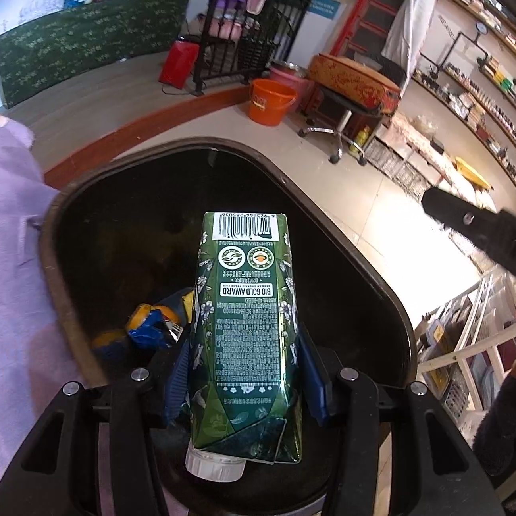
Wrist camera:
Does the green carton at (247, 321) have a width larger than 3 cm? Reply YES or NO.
YES
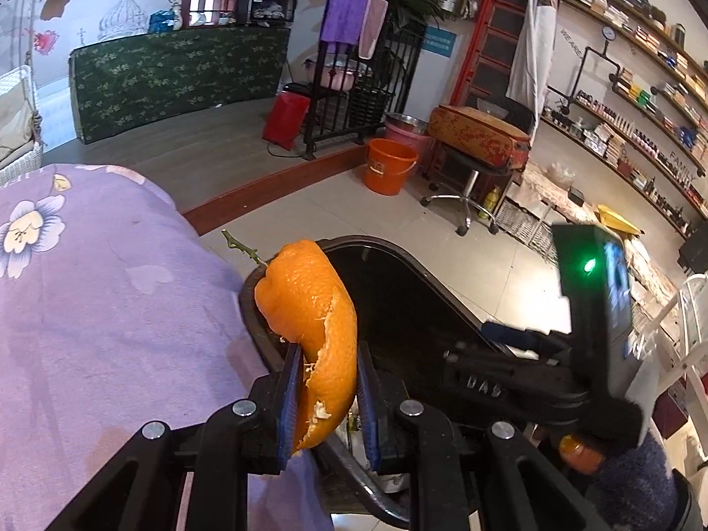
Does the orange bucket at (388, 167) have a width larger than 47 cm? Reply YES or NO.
NO
